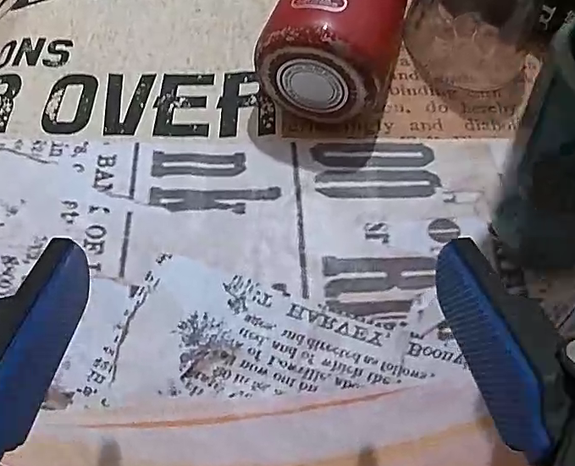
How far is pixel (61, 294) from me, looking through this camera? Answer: The depth is 10.0cm.
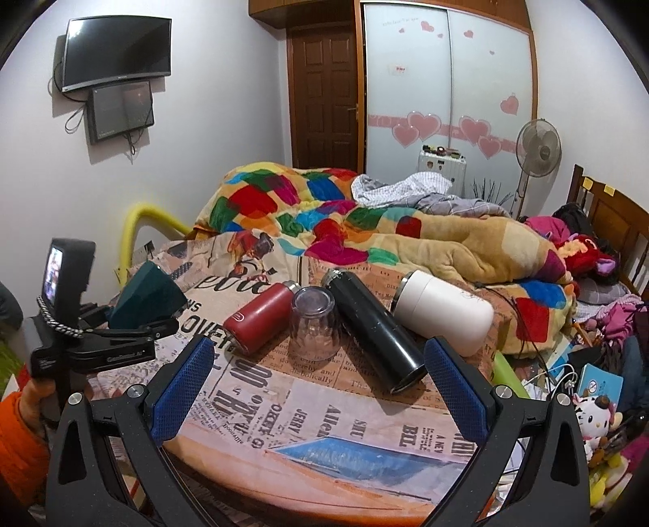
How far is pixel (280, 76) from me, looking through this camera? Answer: The depth is 224.3cm.
